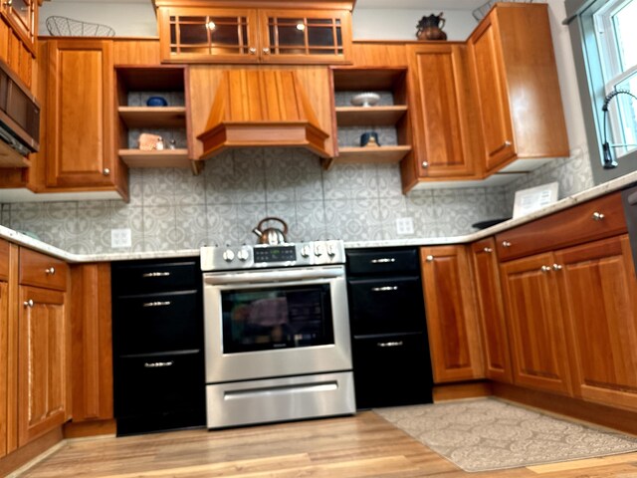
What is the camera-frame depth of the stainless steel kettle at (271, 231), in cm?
303.5
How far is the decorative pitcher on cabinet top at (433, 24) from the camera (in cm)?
346.9
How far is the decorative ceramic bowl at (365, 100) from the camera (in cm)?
341.6
